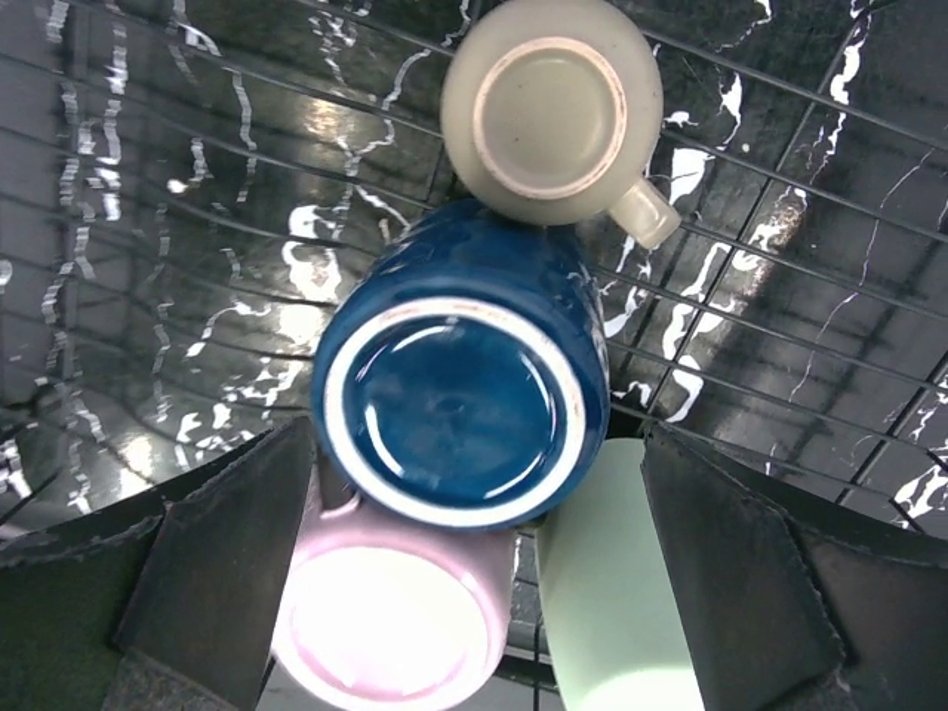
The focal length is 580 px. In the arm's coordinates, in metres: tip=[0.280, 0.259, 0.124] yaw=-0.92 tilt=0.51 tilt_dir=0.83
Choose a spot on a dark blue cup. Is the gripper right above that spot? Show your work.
Dark blue cup: at (462, 371)
Spot straight below the gripper: (476, 422)
Offset right in the picture: about -0.003 m
Offset up in the picture: about 0.015 m
Picture right, in the arm's axes = (cos(yaw), sin(yaw)) = (cos(-0.92), sin(-0.92)) = (0.606, -0.796)
Picture up, in the arm's axes = (-sin(yaw), cos(yaw)) = (0.796, 0.606)
Move = offset right * picture right + offset up * picture up = -0.003 * (0.606, -0.796) + 0.015 * (0.796, 0.606) = (0.010, 0.011) m
Goal = tip + move = (0.280, 0.259) + (0.010, 0.011) = (0.290, 0.270) m
Length of the move = sqrt(0.010^2 + 0.011^2) = 0.015 m
Lined up (within 0.02 m)? 0.015 < 0.02, so yes
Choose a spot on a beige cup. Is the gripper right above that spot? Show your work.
Beige cup: at (551, 97)
Spot straight below the gripper: (476, 422)
Offset right in the picture: about 0.017 m
Offset up in the picture: about 0.081 m
Picture right, in the arm's axes = (cos(yaw), sin(yaw)) = (cos(-0.92), sin(-0.92)) = (0.606, -0.796)
Picture up, in the arm's axes = (-sin(yaw), cos(yaw)) = (0.796, 0.606)
Move = offset right * picture right + offset up * picture up = 0.017 * (0.606, -0.796) + 0.081 * (0.796, 0.606) = (0.075, 0.036) m
Goal = tip + move = (0.280, 0.259) + (0.075, 0.036) = (0.355, 0.295) m
Length of the move = sqrt(0.075^2 + 0.036^2) = 0.083 m
Lined up (within 0.02 m)? 0.083 >= 0.02, so no
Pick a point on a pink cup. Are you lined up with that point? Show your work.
Pink cup: at (393, 618)
Spot straight below the gripper: (476, 422)
Offset right in the picture: about -0.028 m
Offset up in the picture: about -0.069 m
Picture right, in the arm's axes = (cos(yaw), sin(yaw)) = (cos(-0.92), sin(-0.92)) = (0.606, -0.796)
Picture up, in the arm's axes = (-sin(yaw), cos(yaw)) = (0.796, 0.606)
Move = offset right * picture right + offset up * picture up = -0.028 * (0.606, -0.796) + (-0.069) * (0.796, 0.606) = (-0.072, -0.020) m
Goal = tip + move = (0.280, 0.259) + (-0.072, -0.020) = (0.208, 0.239) m
Length of the move = sqrt((-0.072)^2 + (-0.020)^2) = 0.075 m
Lined up (within 0.02 m)? 0.075 >= 0.02, so no
